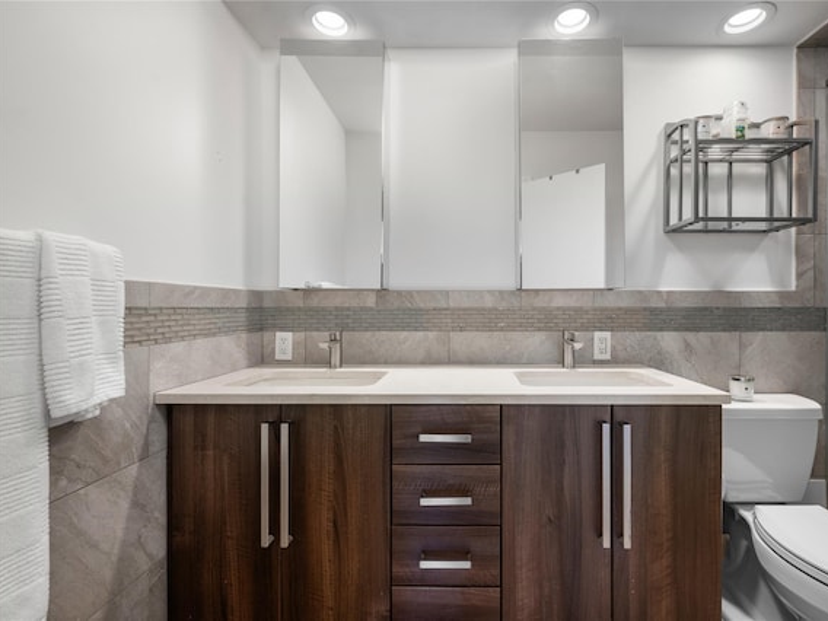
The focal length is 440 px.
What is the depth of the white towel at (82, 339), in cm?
81.5
